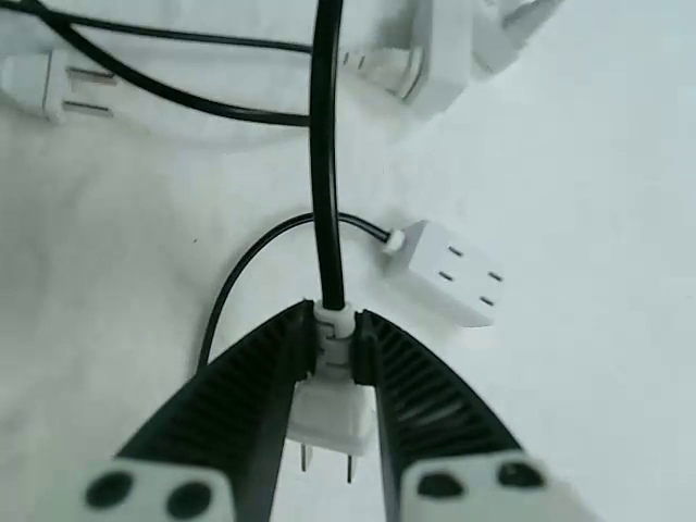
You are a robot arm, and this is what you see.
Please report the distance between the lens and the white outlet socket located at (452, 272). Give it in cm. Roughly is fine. I'd say 21 cm.
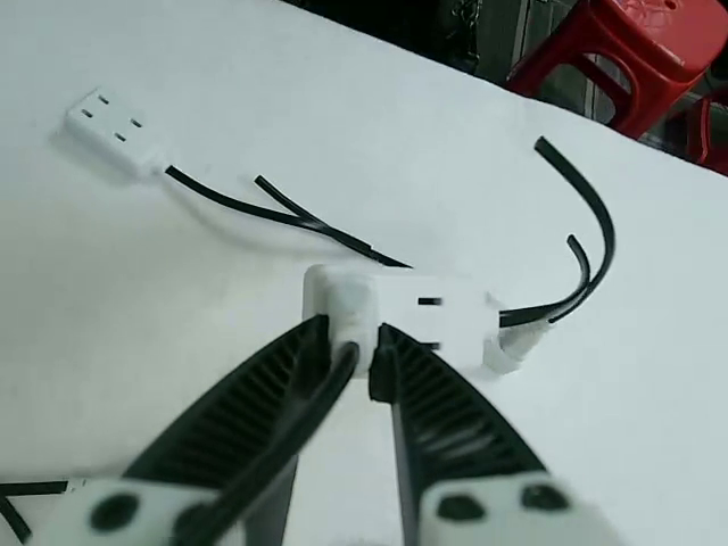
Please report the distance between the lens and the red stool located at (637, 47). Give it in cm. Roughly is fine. I'd say 81 cm.
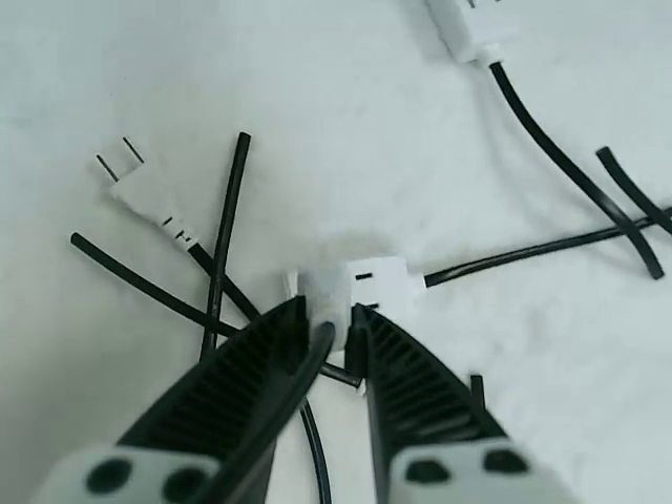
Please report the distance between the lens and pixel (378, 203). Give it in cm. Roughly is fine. I'd say 20 cm.
